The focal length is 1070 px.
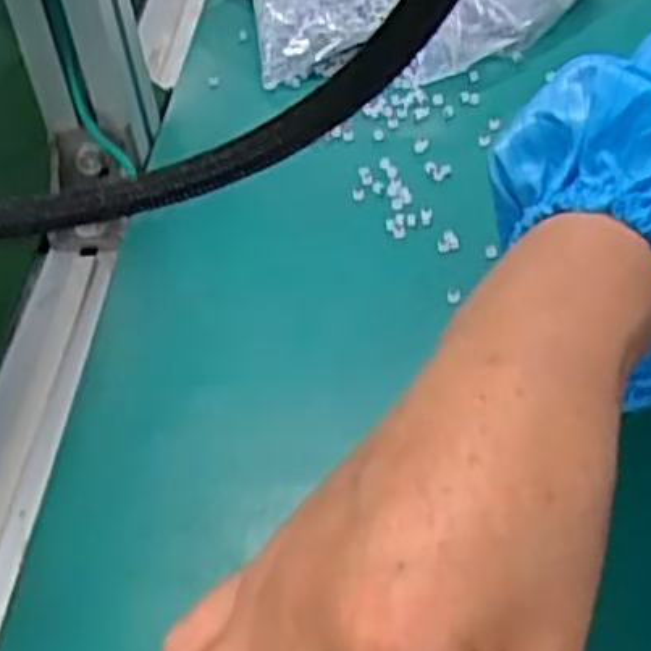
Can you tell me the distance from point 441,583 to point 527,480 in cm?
3.0

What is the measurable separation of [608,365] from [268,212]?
0.824ft

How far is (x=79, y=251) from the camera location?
48.3 centimetres

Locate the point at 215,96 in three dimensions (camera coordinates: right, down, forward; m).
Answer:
(-0.058, -0.121, 0.553)

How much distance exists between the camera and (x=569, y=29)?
57.1 centimetres

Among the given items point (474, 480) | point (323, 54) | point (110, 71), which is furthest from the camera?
point (323, 54)

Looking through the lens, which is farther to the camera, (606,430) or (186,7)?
(186,7)

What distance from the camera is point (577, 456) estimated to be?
0.786 ft

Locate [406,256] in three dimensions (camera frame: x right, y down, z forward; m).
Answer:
(0.035, -0.030, 0.457)

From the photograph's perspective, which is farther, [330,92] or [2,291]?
[2,291]

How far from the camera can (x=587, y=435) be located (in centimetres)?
24.3

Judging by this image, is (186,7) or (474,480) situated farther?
(186,7)

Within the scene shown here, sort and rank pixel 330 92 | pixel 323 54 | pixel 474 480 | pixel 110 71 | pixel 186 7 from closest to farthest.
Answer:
pixel 330 92, pixel 474 480, pixel 110 71, pixel 323 54, pixel 186 7

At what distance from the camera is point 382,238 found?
0.465 m

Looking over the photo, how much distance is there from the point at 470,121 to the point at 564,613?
330 millimetres

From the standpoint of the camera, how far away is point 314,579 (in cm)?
23.2

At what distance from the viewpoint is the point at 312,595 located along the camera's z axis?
0.230 metres

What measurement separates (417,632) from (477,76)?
38.1 cm

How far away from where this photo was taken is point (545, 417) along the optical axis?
241 mm

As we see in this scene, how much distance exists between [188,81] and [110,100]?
0.098 meters

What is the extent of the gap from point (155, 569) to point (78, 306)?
0.457 feet

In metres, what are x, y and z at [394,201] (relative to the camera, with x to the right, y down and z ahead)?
(0.032, -0.057, 0.482)

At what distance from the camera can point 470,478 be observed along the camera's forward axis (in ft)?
0.765
